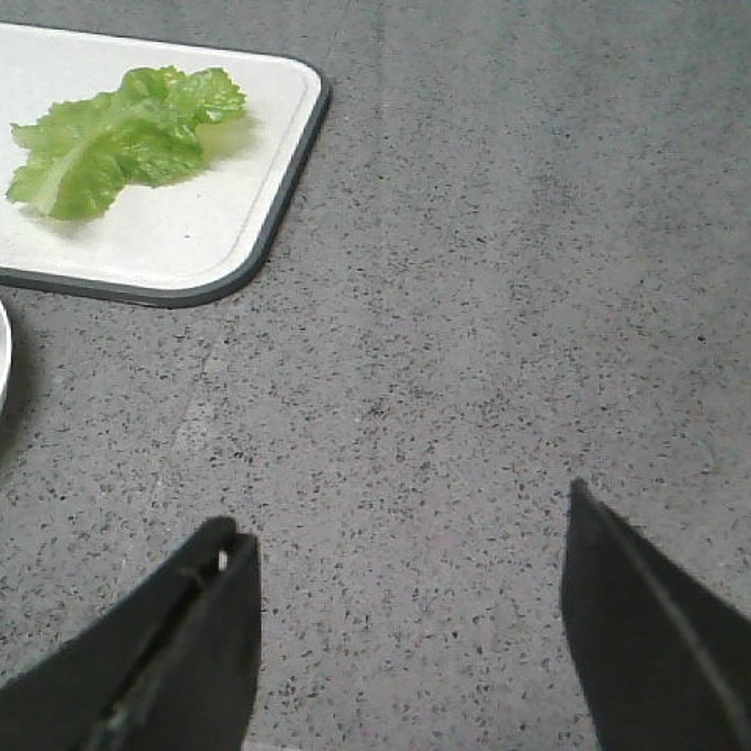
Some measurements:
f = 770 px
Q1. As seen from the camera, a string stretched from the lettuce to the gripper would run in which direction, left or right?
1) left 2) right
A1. 2

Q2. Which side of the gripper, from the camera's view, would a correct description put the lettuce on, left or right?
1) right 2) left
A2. 2

